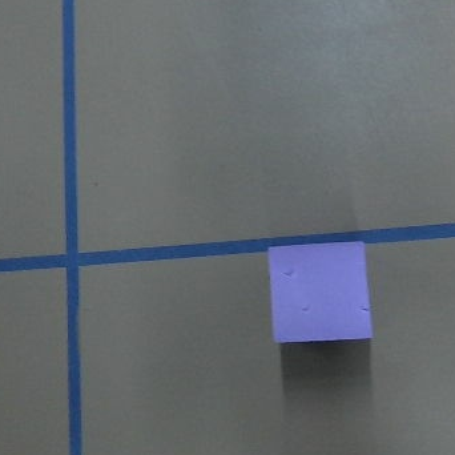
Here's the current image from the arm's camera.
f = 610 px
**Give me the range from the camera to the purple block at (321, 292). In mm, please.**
385 millimetres

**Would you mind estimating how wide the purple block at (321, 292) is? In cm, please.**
6.0 centimetres

